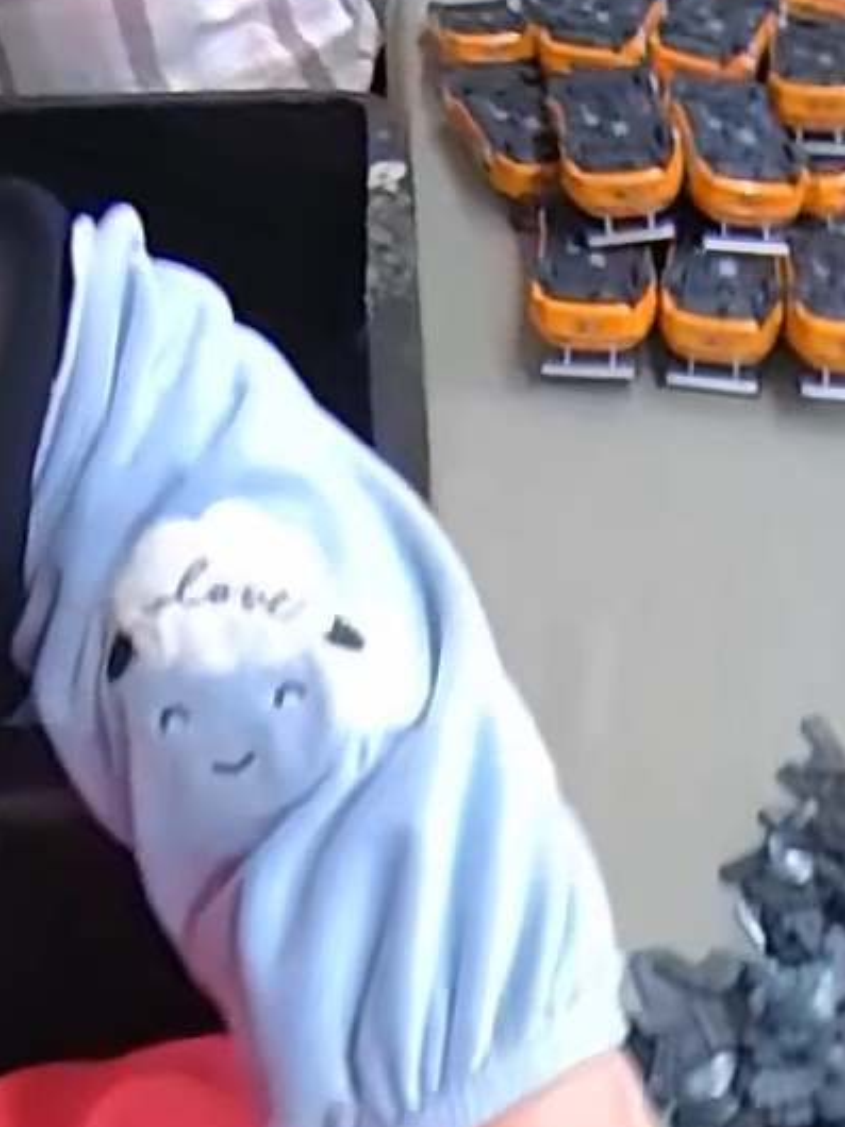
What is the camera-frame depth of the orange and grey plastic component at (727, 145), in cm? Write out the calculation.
Edge pixels: (735, 80), (735, 230)
Real size parallel to the image plane ≈ 7.3 cm
Apparent size = 230 − 80 = 150 px
Focal length ≈ 1370 px
Distance = focal length × real size ÷ apparent size = 1370 × 7.3 ÷ 150 = 66.7 cm
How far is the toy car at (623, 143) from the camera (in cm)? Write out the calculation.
Edge pixels: (614, 68), (614, 236)
Real size parallel to the image plane ≈ 8.2 cm
Apparent size = 236 − 68 = 168 px
Distance = focal length × real size ÷ apparent size = 1370 × 8.2 ÷ 168 = 66.9 cm
